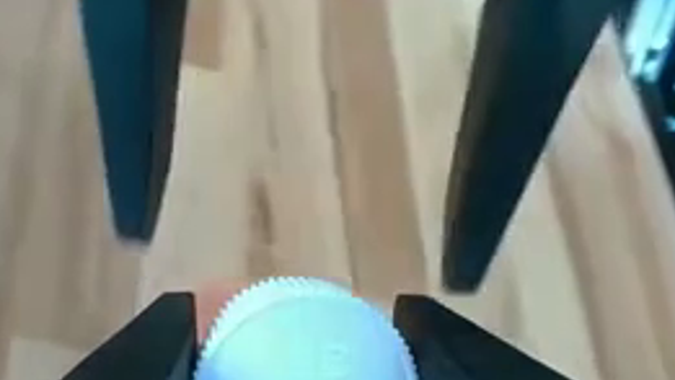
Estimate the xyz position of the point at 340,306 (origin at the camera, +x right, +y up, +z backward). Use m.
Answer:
(0.000, -0.013, -0.094)

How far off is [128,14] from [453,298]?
0.292 metres

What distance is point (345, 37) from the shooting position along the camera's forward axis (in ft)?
1.464

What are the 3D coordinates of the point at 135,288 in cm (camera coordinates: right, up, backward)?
(-7.6, -3.7, -30.7)

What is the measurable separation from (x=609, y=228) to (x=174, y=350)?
0.417 metres

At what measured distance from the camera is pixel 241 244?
342mm

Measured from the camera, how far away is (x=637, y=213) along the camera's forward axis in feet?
1.607

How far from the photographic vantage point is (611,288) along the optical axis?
0.443 metres

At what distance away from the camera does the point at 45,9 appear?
356mm

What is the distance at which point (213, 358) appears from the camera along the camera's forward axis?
3.56 inches

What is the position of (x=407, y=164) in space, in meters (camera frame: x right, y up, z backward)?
(0.032, 0.013, -0.416)

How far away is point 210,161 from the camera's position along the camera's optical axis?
0.356m

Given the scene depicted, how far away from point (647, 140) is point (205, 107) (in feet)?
0.972

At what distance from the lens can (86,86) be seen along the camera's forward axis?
0.344 metres

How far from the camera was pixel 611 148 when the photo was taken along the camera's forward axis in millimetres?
511

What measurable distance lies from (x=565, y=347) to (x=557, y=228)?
0.229 feet

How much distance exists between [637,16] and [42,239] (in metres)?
0.432
